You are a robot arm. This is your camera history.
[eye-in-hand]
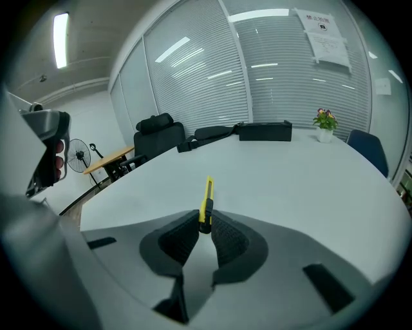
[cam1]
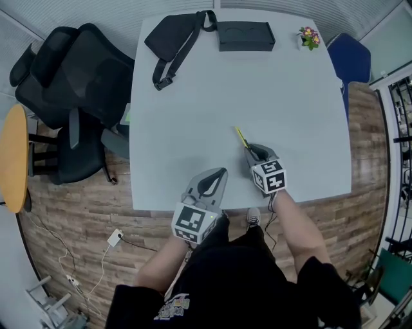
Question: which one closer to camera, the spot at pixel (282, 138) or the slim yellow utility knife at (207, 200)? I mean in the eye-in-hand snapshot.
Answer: Pretty sure it's the slim yellow utility knife at (207, 200).

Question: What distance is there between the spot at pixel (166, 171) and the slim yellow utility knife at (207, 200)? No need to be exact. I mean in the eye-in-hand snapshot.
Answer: About 243 millimetres apart.

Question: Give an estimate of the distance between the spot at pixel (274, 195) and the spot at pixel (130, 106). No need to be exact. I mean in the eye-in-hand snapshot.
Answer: About 2270 millimetres apart.

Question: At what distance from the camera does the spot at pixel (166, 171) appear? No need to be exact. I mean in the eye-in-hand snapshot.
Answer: That's 326 millimetres.

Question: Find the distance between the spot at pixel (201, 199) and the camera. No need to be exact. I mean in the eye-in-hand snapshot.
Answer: 187 millimetres or so.

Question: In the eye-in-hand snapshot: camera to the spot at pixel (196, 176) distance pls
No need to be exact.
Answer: About 261 millimetres from the camera.

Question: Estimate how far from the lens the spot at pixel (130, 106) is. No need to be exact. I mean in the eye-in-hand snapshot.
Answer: About 1383 millimetres.

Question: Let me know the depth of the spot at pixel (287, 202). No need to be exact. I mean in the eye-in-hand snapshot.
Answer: Maybe 131 millimetres.

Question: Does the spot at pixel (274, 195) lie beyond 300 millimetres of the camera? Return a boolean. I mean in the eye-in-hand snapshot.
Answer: False

